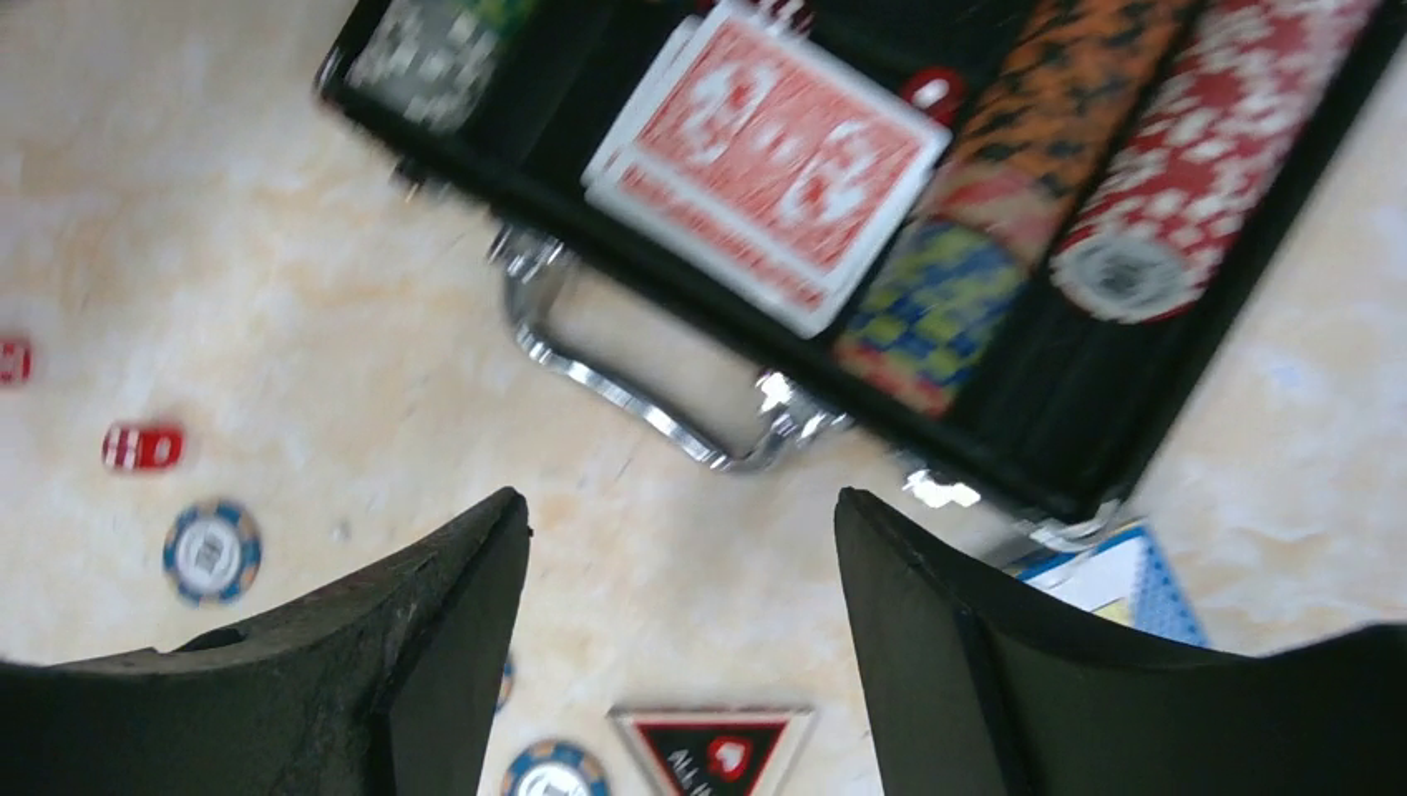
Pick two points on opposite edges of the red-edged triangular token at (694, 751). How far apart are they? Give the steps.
Real size ≈ 5.6 cm
Edge pixels: (634, 751), (795, 753)
Apparent size = √((795 - 634)² + (753 - 751)²) = 161 px
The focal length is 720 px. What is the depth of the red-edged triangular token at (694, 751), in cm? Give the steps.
Depth = focal length · real size / apparent size = 720 · 5.6 / 161 = 25.0 cm
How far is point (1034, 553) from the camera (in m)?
0.235
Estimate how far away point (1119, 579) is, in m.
0.219
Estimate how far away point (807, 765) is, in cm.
24.6
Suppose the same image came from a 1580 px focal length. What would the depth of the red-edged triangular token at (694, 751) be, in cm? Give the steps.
Depth = focal length · real size / apparent size = 1580 · 5.6 / 161 = 55.0 cm
